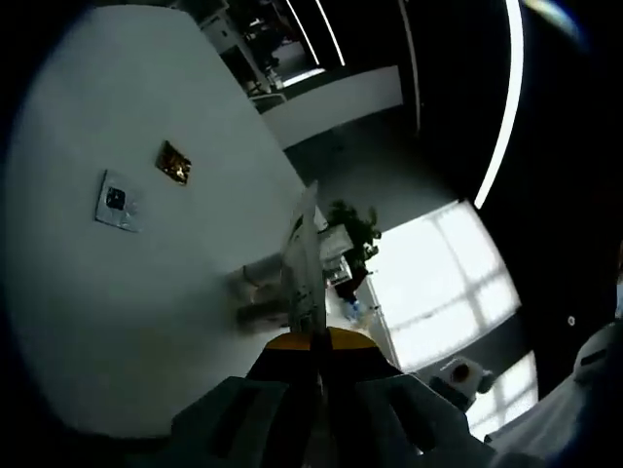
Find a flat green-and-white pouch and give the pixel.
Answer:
(302, 268)

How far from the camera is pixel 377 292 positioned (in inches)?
91.49

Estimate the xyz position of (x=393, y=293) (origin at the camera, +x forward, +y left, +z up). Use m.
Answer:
(2.249, -0.922, -0.710)

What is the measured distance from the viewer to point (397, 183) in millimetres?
2786

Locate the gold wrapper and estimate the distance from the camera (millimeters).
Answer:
(174, 163), 246 millimeters

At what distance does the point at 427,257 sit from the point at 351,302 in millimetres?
1706

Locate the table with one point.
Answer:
[117,322]

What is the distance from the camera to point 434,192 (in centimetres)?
255.7

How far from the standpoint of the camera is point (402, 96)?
8.220 feet

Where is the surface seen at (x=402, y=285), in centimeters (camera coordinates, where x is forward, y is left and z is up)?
(225.7, -103.4, -61.2)

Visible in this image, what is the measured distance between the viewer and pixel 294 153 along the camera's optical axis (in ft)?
11.915

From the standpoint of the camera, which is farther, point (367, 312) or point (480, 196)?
point (480, 196)

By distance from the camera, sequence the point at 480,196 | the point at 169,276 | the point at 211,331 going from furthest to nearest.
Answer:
1. the point at 480,196
2. the point at 211,331
3. the point at 169,276

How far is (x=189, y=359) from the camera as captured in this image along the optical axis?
15.5cm

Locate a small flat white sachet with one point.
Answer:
(119,201)

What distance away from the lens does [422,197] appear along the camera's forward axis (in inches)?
101.87

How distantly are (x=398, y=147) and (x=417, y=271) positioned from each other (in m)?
2.048

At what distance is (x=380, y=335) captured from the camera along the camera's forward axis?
2064 mm

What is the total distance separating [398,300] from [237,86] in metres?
2.474

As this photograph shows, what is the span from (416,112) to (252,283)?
340.3 cm

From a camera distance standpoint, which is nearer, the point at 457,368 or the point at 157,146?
the point at 457,368
